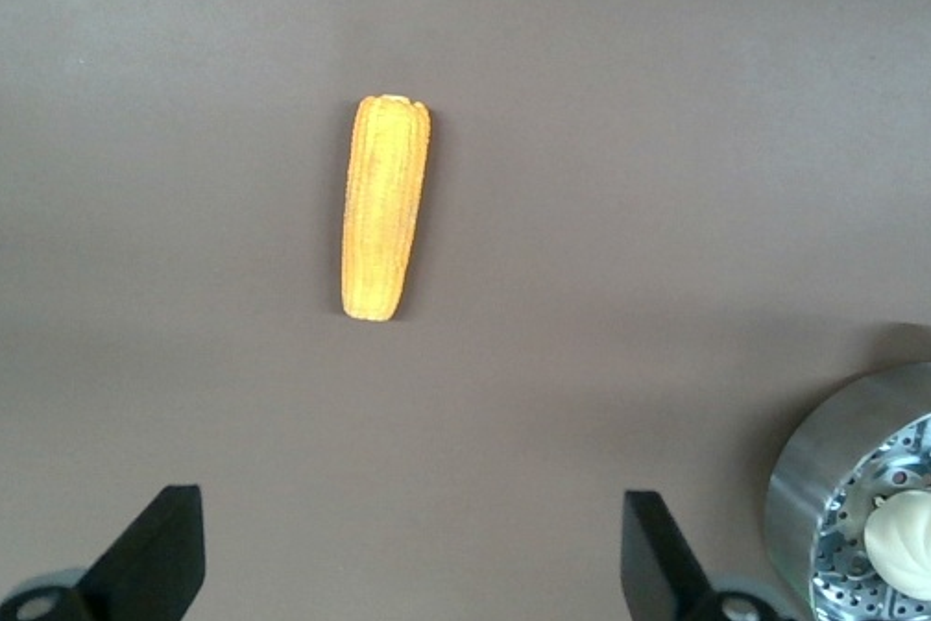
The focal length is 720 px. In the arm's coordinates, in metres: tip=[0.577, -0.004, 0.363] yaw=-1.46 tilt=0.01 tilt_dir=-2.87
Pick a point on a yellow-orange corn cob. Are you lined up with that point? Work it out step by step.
Yellow-orange corn cob: pixel (390, 141)
Where the gripper would land: (446, 265)
Error right in the image ≈ -0.034 m
Error up in the image ≈ 0.089 m
Image right, in the arm's axes = (cos(yaw), sin(yaw)) = (cos(-1.46), sin(-1.46)) = (0.111, -0.994)
Image up, in the arm's axes = (-sin(yaw), cos(yaw)) = (0.994, 0.111)
Move = error right × image right + error up × image up = -0.034 × (0.111, -0.994) + 0.089 × (0.994, 0.111) = (0.085, 0.044) m
Goal = tip + move = (0.577, -0.004) + (0.085, 0.044) = (0.662, 0.040) m
Distance to move = √(0.085² + 0.044²) = 0.096 m
Lined up (within 0.02 m)? 0.096 ≥ 0.02, so no
